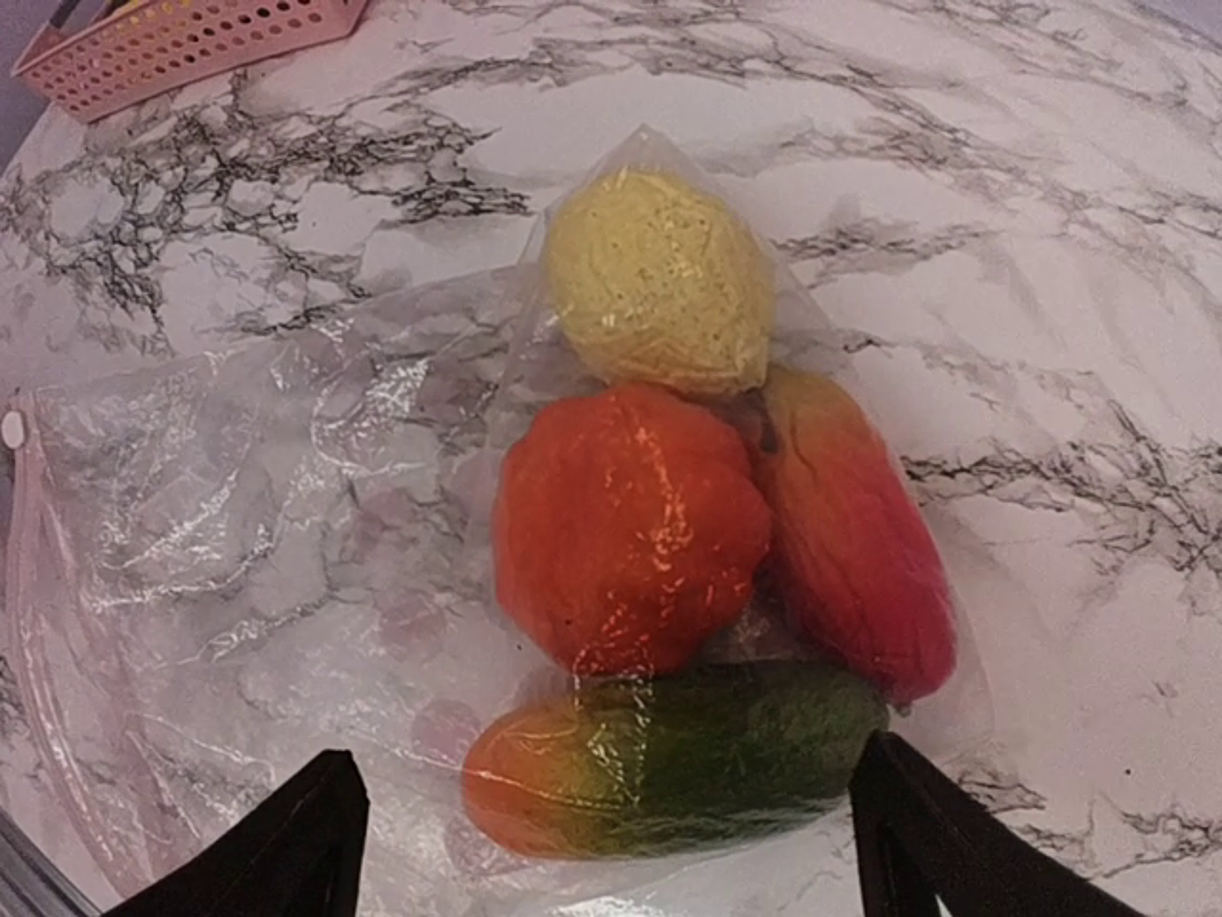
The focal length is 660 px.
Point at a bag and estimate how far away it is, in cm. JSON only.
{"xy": [252, 545], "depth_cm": 24.1}
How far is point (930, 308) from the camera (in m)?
0.230
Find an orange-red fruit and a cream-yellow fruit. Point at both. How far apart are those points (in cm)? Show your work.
Orange-red fruit: at (631, 516), depth ~ 15.9 cm
Cream-yellow fruit: at (659, 277), depth ~ 17.4 cm
Gap across the image ~ 6.3 cm
Depth gap = 17.4 - 15.9 = 1.5 cm
Distance = sqrt(gap across the image**2 + depth gap**2) = sqrt(6.3**2 + 1.5**2) = 6.5 cm
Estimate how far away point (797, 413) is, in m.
0.178
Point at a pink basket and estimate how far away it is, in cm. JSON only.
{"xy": [155, 46], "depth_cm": 30.7}
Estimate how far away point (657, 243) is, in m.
0.175
